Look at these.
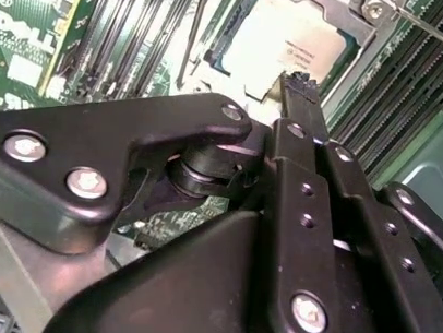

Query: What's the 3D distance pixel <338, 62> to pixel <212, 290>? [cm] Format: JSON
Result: {"result_cm": 14.1}
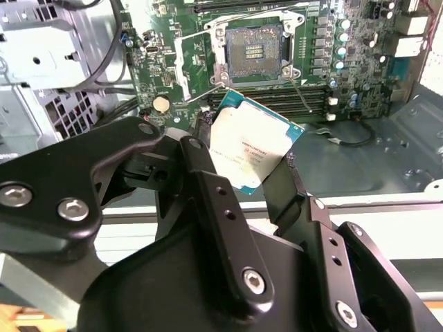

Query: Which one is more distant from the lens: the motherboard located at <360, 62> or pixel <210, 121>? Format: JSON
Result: {"result": "motherboard located at <360, 62>"}
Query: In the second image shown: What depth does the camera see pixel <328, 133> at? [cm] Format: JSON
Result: {"result_cm": 32.4}
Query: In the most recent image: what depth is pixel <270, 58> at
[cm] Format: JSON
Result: {"result_cm": 29.9}
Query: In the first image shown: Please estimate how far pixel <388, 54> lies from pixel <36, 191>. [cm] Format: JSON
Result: {"result_cm": 16.4}
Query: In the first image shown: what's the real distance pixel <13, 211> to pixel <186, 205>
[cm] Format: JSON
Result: {"result_cm": 4.7}
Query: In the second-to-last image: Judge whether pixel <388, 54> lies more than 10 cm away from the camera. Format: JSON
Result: {"result": true}
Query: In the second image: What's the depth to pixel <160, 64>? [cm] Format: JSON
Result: {"result_cm": 30.8}
